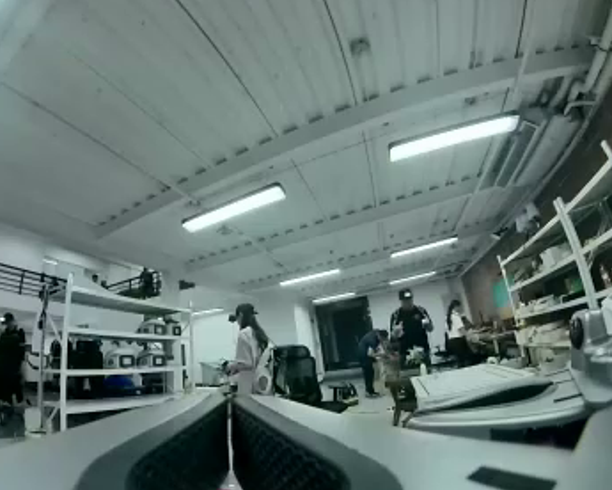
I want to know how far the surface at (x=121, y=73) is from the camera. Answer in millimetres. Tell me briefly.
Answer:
The camera is separated from the surface at (x=121, y=73) by 1412mm.
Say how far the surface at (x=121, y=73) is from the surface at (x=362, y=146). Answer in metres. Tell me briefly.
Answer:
The straight-line distance between the surface at (x=121, y=73) and the surface at (x=362, y=146) is 2.313m.
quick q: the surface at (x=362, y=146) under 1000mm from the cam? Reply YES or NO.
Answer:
NO
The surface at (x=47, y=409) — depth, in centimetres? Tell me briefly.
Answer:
The camera is separated from the surface at (x=47, y=409) by 160.7cm.
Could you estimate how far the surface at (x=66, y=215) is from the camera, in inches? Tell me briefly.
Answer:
Along the camera's viewing axis, the surface at (x=66, y=215) is 99.1in out.
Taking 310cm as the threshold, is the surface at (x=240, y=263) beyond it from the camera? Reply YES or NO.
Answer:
YES
